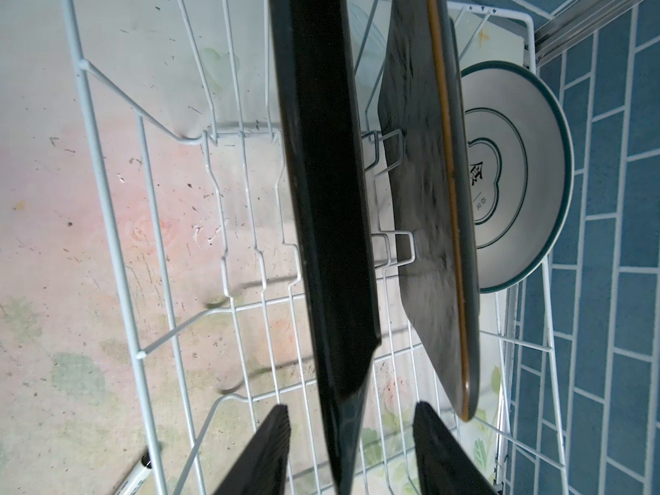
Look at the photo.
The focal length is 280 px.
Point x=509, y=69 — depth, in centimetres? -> around 19.5 cm
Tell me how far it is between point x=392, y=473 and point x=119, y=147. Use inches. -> around 16.9 in
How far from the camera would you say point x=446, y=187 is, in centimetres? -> around 10.3 cm
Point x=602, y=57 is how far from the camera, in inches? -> around 14.3 in
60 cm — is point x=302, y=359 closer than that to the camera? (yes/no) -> yes
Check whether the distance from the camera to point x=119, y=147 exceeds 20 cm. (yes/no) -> yes
